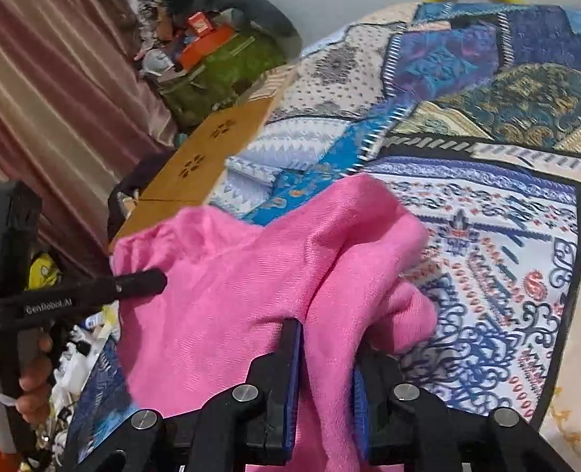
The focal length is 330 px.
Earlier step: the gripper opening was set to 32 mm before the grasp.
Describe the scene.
A black gripper is at a crumpled pink cloth over a bed or similar surface covered in a patchwork-style patterned fabric. A hand and another black device are at the left edge. Behind them are a brownish curtain and a blurry pile of assorted items.
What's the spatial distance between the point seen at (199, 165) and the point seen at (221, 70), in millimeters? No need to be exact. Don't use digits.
eight hundred sixty-four millimetres
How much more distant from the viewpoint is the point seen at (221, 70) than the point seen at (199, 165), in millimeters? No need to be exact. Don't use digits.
six hundred seventeen millimetres
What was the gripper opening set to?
The gripper opening was set to 32 mm.
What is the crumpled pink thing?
It is a piece of pink fabric, possibly a garment.
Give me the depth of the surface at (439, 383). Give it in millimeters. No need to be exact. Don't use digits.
one hundred thirty-six millimetres
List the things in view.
In view are a pink cloth, a patterned patchwork cover, black gripper parts, a black device, part of a hand, a brownish curtain and some blurry clutter.
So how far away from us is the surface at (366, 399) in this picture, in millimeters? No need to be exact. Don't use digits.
seventy-four millimetres
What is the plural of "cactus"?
Cacti or cactuses
